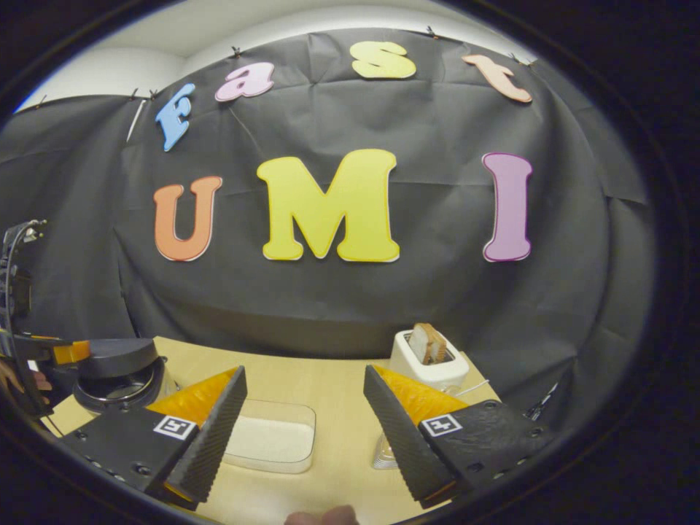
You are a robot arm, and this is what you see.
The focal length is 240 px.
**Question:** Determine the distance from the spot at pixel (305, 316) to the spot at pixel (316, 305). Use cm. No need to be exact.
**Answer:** 5 centimeters

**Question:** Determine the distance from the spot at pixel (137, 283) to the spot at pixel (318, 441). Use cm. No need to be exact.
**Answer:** 90 centimeters

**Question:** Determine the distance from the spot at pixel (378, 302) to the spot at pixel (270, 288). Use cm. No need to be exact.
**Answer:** 29 centimeters

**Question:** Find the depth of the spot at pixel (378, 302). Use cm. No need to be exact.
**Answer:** 59 centimeters

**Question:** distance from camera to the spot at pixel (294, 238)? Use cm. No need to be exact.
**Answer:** 58 centimeters

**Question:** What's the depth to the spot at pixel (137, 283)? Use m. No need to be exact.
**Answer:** 0.63 meters

